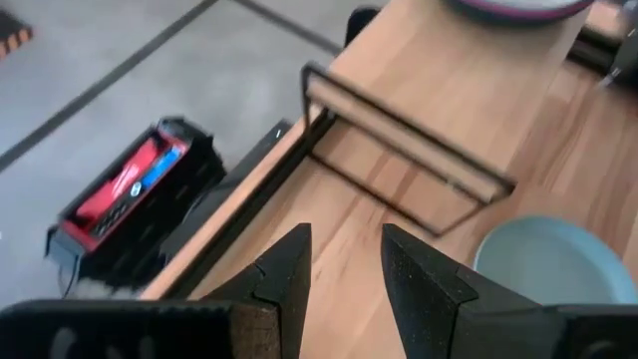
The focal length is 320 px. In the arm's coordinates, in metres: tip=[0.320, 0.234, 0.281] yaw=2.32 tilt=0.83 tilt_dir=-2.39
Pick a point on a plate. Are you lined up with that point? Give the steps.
Plate: pixel (541, 255)
Spot straight below the gripper: (332, 316)
Error right in the picture ≈ 0.261 m
Error up in the picture ≈ 0.069 m
Picture right, in the arm's axes = (cos(yaw), sin(yaw)) = (cos(2.32), sin(2.32)) = (-0.681, 0.732)
Picture up, in the arm's axes = (-sin(yaw), cos(yaw)) = (-0.732, -0.681)
Move = error right × picture right + error up × picture up = 0.261 × (-0.681, 0.732) + 0.069 × (-0.732, -0.681) = (-0.228, 0.144) m
New position = tip + move = (0.320, 0.234) + (-0.228, 0.144) = (0.092, 0.378) m
Distance to move = √((-0.228)² + 0.144²) = 0.270 m
Lined up (within 0.02 m)? 0.270 ≥ 0.02, so no
